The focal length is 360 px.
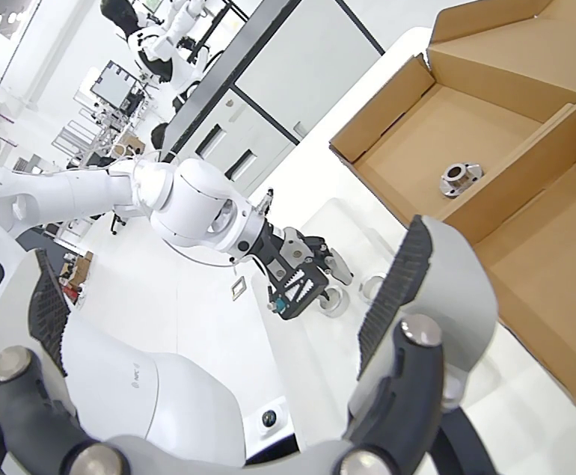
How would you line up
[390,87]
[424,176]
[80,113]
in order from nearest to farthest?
[424,176] → [390,87] → [80,113]

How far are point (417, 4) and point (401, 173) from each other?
7.528ft

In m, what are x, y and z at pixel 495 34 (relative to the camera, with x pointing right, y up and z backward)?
(0.339, 0.333, -0.607)

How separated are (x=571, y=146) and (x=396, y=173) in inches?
9.81

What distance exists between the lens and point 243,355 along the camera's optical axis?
5.782 ft

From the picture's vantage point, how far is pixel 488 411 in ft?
1.217

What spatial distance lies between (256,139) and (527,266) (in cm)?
81.0

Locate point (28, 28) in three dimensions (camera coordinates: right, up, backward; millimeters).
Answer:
(-3448, 2799, -4176)

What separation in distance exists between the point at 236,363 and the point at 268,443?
2.726 feet

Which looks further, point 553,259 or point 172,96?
point 172,96

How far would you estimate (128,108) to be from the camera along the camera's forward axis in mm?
3914

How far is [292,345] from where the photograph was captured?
562 millimetres

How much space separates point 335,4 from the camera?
992 millimetres

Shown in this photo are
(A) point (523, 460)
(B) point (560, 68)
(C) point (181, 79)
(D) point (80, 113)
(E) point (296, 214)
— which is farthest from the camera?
(D) point (80, 113)

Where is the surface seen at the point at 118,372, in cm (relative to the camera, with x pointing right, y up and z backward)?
(-22.8, -18.1, -45.3)

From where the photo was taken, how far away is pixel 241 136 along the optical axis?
1.045m

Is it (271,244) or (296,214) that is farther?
(296,214)

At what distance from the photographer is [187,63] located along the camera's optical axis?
1843 mm

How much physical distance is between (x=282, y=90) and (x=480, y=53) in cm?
60.0

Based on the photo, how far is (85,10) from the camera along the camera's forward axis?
4.186 metres

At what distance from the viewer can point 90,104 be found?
467.6 centimetres

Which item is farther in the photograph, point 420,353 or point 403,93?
point 403,93

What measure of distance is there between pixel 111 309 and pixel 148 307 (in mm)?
778
